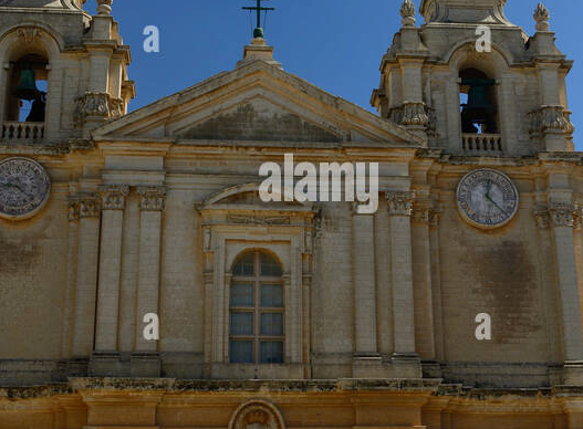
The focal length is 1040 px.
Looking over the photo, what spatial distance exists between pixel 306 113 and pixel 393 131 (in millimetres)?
2249

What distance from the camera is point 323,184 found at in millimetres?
25586

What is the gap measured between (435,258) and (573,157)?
436cm

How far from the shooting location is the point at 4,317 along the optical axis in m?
24.4

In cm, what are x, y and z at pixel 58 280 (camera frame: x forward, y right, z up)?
(2477, -551, -156)

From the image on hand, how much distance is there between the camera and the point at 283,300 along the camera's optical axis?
81.0 ft

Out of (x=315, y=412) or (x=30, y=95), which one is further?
(x=30, y=95)

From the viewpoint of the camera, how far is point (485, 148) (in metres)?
27.0

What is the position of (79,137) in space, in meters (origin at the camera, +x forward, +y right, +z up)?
(26.02, -5.26, 1.90)

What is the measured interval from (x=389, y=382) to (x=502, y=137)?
781 centimetres

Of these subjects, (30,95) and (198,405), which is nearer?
(198,405)

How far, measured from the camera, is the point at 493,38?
28.3 m

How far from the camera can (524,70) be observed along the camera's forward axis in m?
27.8

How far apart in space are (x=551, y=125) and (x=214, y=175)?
8.80 metres

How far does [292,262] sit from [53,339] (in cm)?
584

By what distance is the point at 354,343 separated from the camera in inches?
950

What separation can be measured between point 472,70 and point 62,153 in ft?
36.6

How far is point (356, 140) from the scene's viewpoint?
2591 cm

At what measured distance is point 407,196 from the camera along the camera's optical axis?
999 inches

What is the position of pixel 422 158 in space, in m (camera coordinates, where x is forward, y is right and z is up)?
(25.80, 3.24, 1.38)
